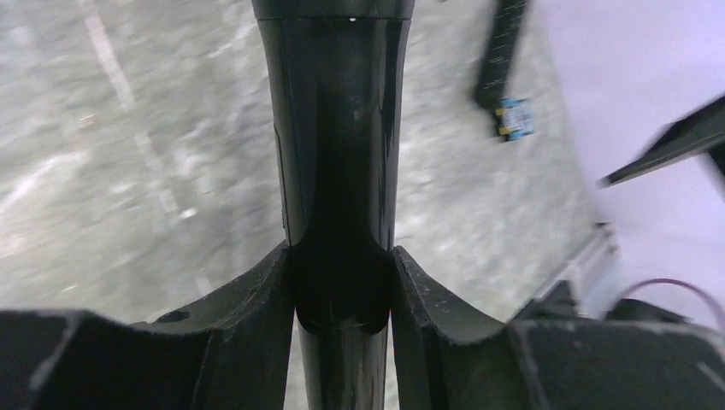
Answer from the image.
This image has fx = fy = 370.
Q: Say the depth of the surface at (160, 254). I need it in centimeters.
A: About 24cm from the camera.
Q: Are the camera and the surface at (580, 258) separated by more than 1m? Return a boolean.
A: false
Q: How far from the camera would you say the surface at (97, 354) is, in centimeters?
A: Roughly 4cm.
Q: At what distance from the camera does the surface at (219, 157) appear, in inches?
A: Depth: 11in.
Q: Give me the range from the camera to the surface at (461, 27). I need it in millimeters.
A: It's 458mm away.
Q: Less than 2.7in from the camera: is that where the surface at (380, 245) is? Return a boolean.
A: false
